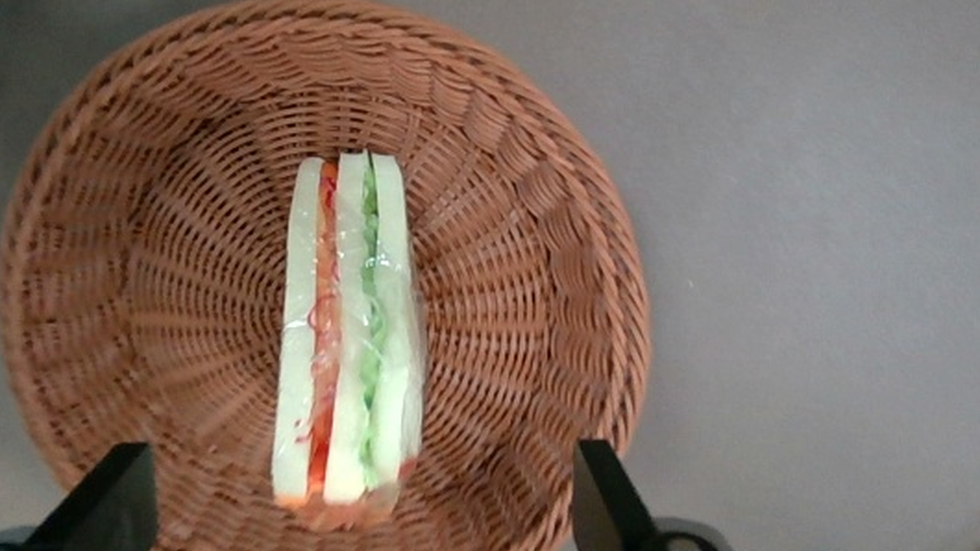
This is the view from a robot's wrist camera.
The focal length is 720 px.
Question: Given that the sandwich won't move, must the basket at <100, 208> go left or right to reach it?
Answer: right

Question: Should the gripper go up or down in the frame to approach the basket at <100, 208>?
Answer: up

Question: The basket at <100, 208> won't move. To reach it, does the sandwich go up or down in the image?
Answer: up

